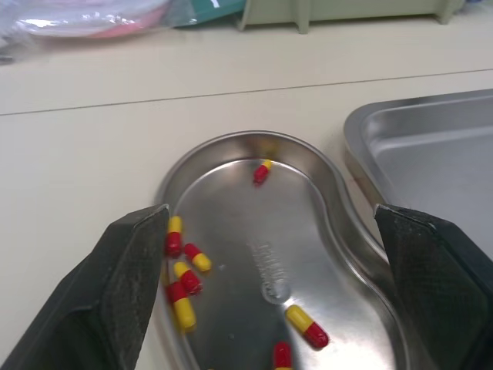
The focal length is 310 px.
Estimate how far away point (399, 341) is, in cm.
13.9
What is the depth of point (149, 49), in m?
0.321
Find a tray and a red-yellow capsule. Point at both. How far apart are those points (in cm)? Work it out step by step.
Tray: pixel (298, 217), depth ≈ 18.3 cm
Red-yellow capsule: pixel (302, 321), depth ≈ 14.0 cm
Gap in the image plane ≈ 4.4 cm
Depth gap = 18.3 − 14.0 = 4.3 cm
Total distance = √(gap in the image plane² + depth gap²) = √(4.4² + 4.3²) = 6.2 cm
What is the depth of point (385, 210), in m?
0.095
